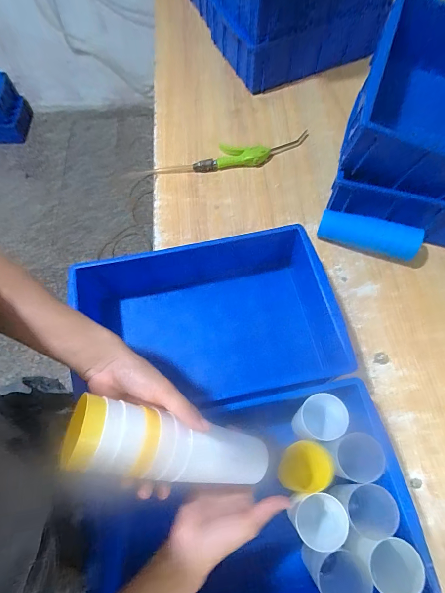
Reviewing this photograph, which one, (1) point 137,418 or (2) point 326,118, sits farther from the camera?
(2) point 326,118

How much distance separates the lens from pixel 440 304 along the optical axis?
575mm

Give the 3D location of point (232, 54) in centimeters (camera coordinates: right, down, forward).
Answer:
(2.7, -61.7, 93.9)

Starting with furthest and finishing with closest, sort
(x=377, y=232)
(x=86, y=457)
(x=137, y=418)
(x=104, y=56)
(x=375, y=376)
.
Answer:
(x=104, y=56) → (x=377, y=232) → (x=375, y=376) → (x=137, y=418) → (x=86, y=457)

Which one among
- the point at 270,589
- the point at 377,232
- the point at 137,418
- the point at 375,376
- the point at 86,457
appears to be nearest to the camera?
the point at 86,457

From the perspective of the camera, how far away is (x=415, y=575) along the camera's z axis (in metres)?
0.29

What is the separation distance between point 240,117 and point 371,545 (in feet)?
3.02

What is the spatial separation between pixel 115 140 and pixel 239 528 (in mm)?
1995

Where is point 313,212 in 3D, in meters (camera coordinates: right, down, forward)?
(0.195, -0.165, 0.690)

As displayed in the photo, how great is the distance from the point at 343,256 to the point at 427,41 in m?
0.37

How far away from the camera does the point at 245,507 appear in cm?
29.6

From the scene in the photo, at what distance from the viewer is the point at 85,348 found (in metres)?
0.29

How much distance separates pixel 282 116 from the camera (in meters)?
0.84

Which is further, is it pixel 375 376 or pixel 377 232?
pixel 377 232

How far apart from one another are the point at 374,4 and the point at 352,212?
56.8cm

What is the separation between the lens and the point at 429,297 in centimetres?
58.1

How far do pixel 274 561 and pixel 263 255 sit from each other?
49.8 cm

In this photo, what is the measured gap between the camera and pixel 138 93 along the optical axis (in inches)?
74.71

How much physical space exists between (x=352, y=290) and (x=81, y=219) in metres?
1.48

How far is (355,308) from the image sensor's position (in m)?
0.58

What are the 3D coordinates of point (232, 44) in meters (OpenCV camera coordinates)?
(0.027, -0.611, 0.897)

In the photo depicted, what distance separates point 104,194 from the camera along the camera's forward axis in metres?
1.75

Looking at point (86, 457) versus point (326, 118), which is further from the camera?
point (326, 118)
